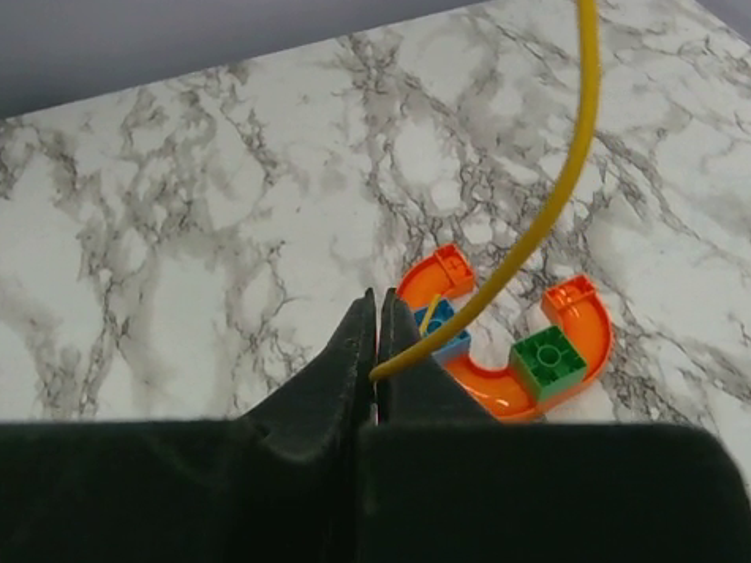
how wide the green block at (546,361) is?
approximately 3.8cm
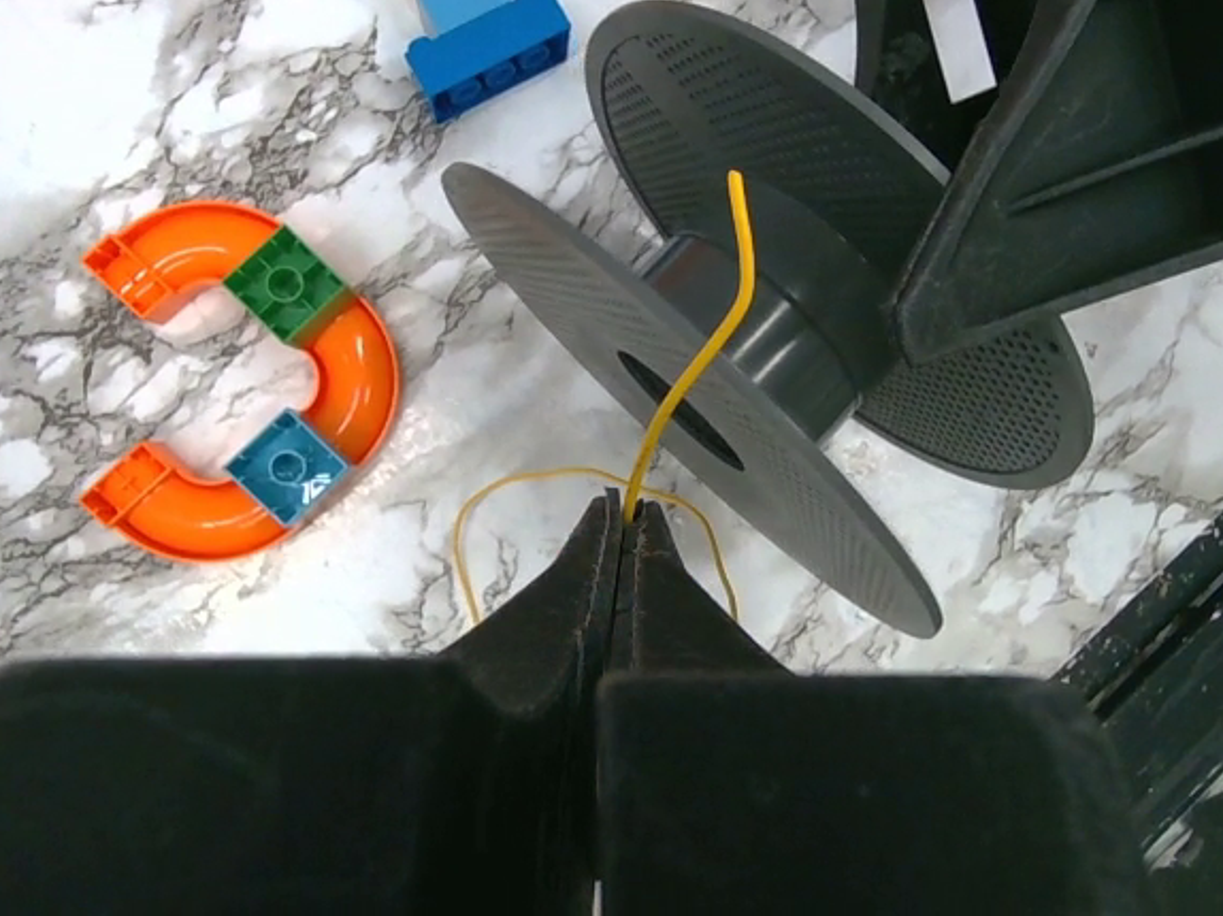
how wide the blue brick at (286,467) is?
approximately 3.2cm
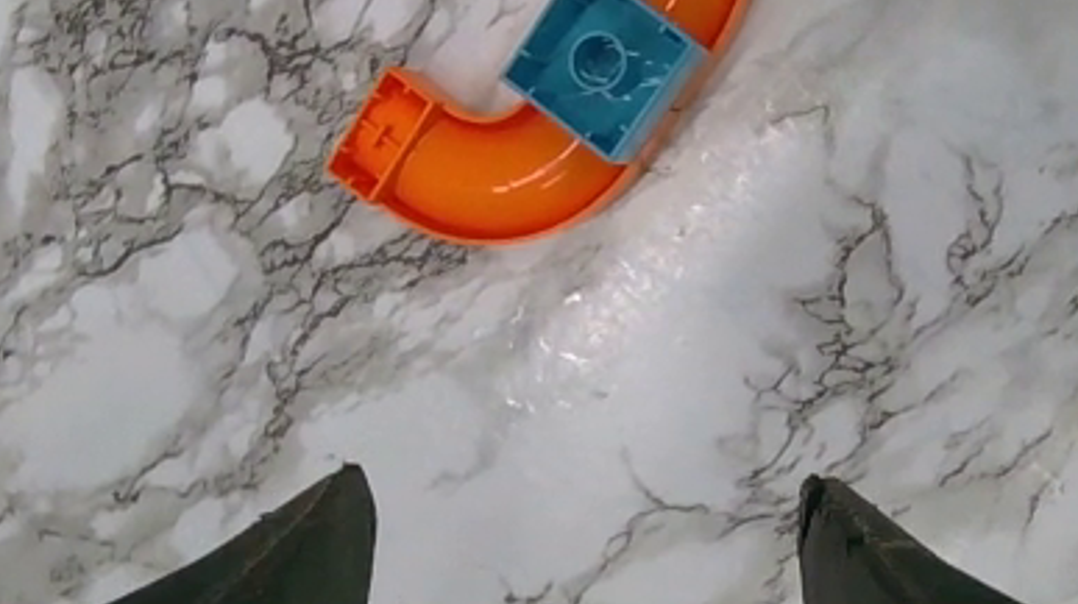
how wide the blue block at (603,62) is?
approximately 3.4cm
